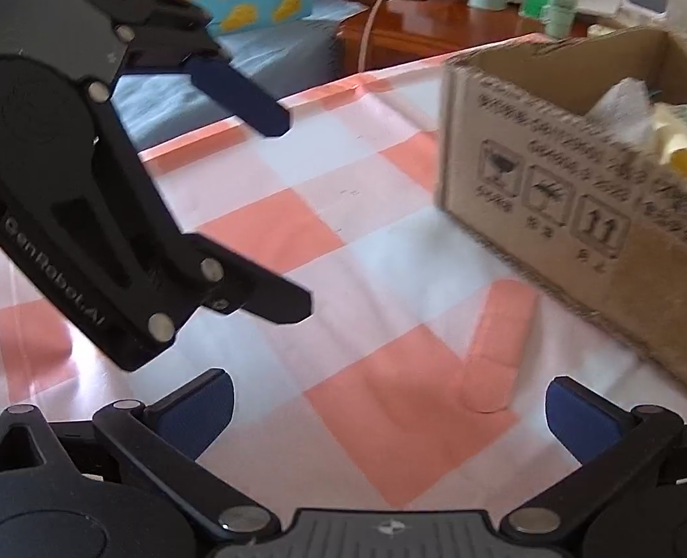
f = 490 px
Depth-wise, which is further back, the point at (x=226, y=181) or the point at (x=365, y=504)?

point at (x=226, y=181)

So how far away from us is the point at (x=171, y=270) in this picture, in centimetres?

11.8

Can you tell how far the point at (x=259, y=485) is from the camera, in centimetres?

14.6

